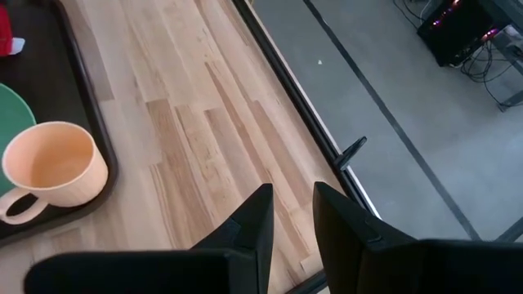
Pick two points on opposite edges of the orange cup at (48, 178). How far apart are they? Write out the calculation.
True span ≈ 10.0 cm
Edges: (32, 127), (58, 206)
Apparent span = √((58 - 32)² + (206 - 127)²) = 83 px
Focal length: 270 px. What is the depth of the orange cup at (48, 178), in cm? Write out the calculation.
Depth = focal length · true span / apparent span = 270 · 10.0 / 83 = 32.5 cm
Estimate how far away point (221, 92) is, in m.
0.521
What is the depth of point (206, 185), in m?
0.428
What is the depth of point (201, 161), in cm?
44.4
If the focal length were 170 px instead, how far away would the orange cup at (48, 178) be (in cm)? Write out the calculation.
Depth = focal length · true span / apparent span = 170 · 10.0 / 83 = 20.5 cm
